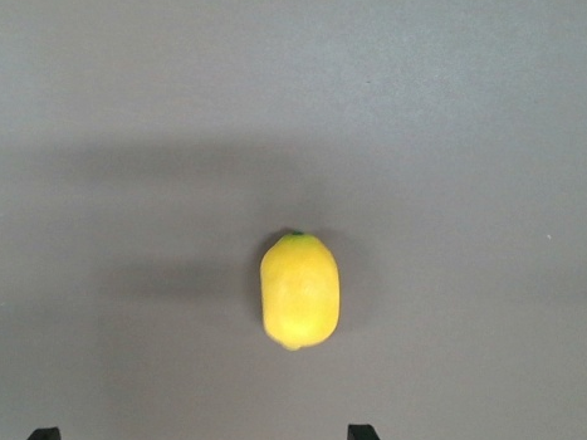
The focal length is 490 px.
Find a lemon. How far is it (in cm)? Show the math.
Pixel: (299, 268)
Edge pixels: (297, 231), (303, 346)
Size in pixels = sqrt((303 - 297)^2 + (346 - 231)^2) = 115 px
True size: about 8.6 cm
Depth = focal length * true size / size in pixels = 490 * 8.6 / 115 = 36.6 cm
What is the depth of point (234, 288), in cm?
41.1
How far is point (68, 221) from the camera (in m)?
0.410
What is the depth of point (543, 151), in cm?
35.2
